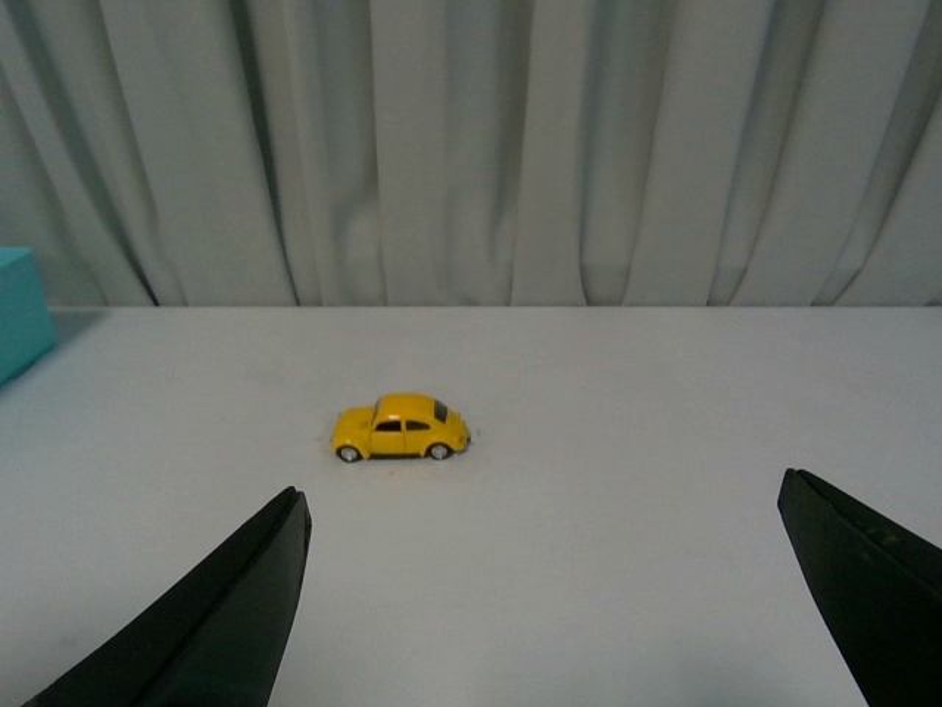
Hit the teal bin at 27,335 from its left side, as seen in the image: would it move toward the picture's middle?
yes
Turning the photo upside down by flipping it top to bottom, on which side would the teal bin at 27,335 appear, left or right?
left
